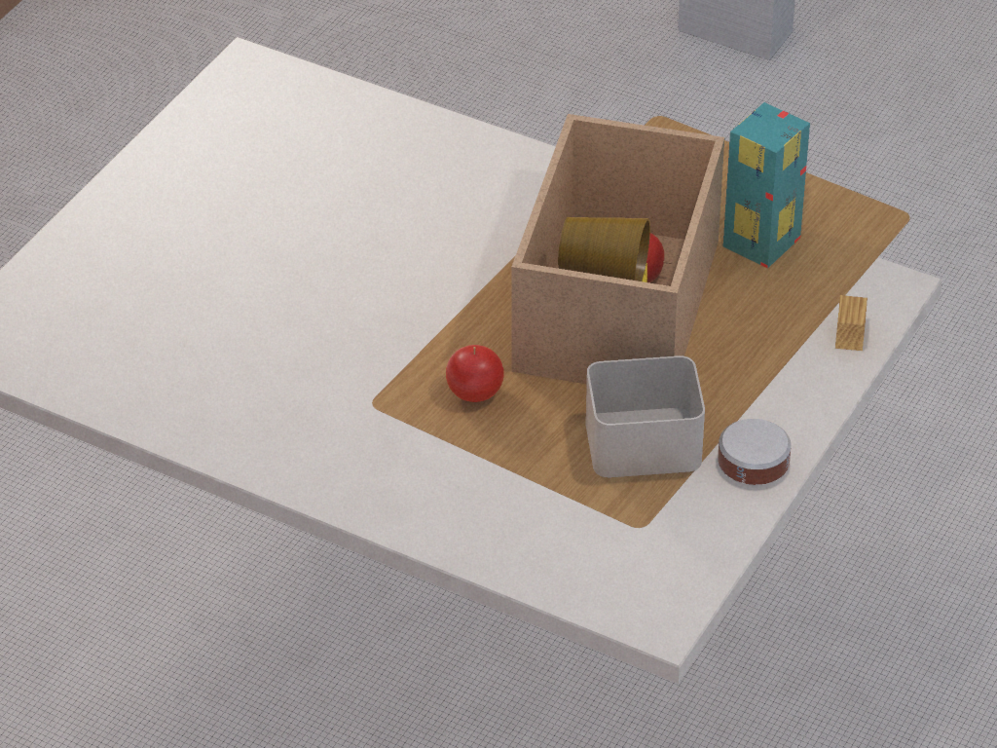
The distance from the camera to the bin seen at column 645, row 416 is 3.7 m.
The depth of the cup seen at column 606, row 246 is 3.7 m.
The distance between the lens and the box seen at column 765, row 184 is 3.8 m.
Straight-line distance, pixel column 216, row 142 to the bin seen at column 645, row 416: 0.8 m.
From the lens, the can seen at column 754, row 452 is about 3.6 m away.
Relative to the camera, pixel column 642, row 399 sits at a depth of 3.7 m.
